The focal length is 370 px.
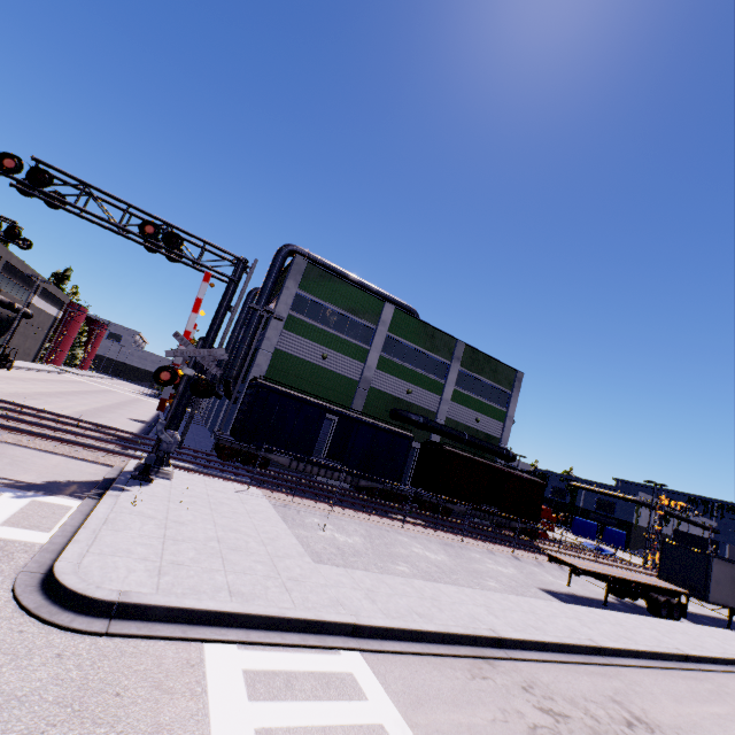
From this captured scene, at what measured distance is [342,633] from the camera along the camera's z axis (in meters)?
7.09

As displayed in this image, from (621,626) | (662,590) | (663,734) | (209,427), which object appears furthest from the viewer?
(209,427)

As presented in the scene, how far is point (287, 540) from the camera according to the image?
10938 mm

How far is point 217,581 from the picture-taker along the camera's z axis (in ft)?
23.4

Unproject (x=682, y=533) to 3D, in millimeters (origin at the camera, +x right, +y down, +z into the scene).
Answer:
(61280, 32258, 71438)

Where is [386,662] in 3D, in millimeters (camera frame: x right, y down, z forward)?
(348, 5407, 6746)

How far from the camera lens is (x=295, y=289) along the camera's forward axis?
88.4ft

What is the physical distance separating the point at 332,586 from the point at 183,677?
167 inches

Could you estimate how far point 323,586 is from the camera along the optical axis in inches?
334

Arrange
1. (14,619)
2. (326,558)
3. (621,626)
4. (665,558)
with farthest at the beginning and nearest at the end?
(665,558) → (621,626) → (326,558) → (14,619)

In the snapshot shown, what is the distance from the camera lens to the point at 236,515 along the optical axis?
11789mm

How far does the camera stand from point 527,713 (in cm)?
655

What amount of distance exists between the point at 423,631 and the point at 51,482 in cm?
1053

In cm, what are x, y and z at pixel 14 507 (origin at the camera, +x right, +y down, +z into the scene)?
(-778, 307, 809)

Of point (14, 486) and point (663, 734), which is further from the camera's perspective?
point (14, 486)

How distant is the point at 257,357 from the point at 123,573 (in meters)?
19.9

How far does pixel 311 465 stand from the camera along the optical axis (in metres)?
22.0

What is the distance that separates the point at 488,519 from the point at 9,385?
119ft

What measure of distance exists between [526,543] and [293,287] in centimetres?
2548

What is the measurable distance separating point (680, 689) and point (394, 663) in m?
9.17

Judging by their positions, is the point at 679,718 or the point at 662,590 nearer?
the point at 679,718

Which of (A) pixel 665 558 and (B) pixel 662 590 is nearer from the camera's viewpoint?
(B) pixel 662 590

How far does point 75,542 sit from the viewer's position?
6.82 m
